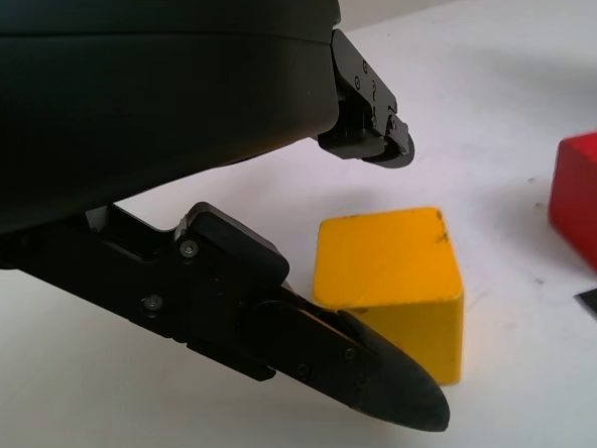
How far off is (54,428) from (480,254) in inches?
8.28

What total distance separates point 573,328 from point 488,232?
60 mm

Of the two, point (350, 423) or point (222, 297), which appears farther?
point (350, 423)

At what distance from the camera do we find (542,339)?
15.0 centimetres

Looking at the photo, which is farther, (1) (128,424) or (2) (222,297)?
(1) (128,424)

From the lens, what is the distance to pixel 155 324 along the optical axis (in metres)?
0.081

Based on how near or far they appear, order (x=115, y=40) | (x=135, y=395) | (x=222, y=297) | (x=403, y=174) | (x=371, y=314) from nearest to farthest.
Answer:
1. (x=115, y=40)
2. (x=222, y=297)
3. (x=371, y=314)
4. (x=135, y=395)
5. (x=403, y=174)

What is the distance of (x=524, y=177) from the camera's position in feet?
0.732

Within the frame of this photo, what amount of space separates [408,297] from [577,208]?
0.102 metres

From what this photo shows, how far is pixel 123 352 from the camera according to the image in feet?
0.663

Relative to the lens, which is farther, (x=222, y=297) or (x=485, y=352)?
(x=485, y=352)

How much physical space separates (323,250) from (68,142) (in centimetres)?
11.1

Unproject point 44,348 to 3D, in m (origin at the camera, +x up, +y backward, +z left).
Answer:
(-0.068, -0.219, 0.139)

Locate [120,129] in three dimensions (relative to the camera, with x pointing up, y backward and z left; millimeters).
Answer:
(12, -51, 23)

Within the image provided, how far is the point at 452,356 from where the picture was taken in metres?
0.135

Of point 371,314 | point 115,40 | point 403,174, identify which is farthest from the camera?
point 403,174

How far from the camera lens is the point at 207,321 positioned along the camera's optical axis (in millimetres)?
85

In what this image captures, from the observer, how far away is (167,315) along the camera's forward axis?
0.082 meters

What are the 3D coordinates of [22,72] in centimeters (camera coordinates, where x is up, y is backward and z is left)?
(1.8, -4.5, 3.2)

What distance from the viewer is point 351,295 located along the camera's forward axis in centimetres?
13.0

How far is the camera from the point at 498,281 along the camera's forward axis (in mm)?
175

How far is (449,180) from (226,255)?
0.192 m

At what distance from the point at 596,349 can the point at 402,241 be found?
0.082 meters
